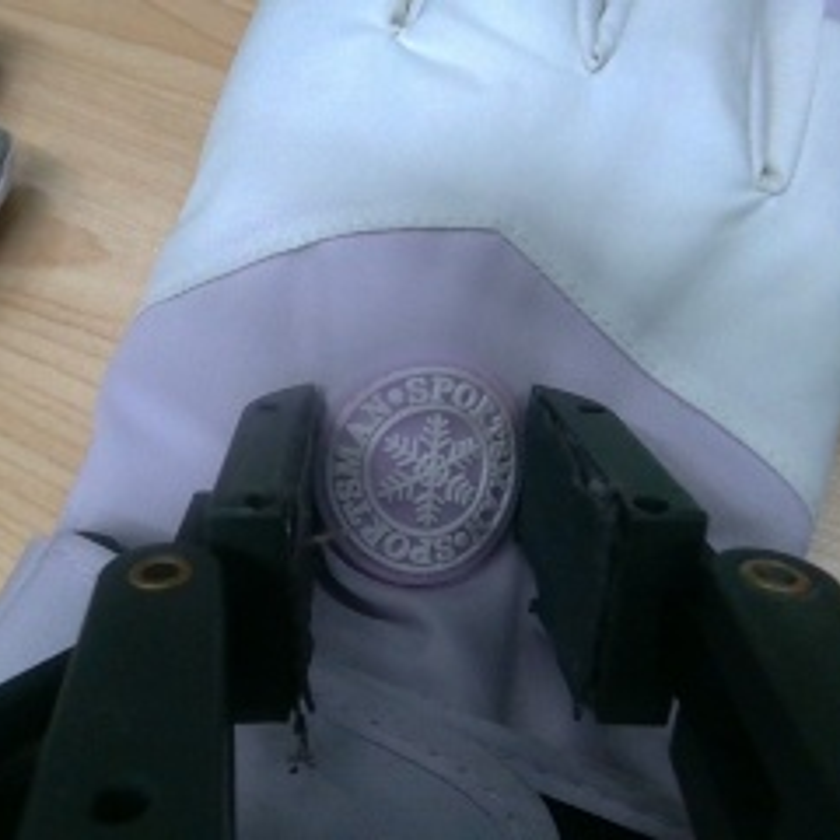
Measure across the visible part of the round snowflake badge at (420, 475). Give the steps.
Real span ≈ 2.5 cm
Endpoints: (420, 369), (420, 582)
Apparent span = 582 - 369 = 213 px
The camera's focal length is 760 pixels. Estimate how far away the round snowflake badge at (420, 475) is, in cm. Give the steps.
Depth = focal length × real span / apparent span = 760 × 2.5 / 213 = 8.9 cm
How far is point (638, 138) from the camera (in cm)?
11.0
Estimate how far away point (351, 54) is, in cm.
11.6
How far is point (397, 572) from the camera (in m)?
0.090
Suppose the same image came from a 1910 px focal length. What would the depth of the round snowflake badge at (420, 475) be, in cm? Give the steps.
Depth = focal length × real span / apparent span = 1910 × 2.5 / 213 = 22.4 cm
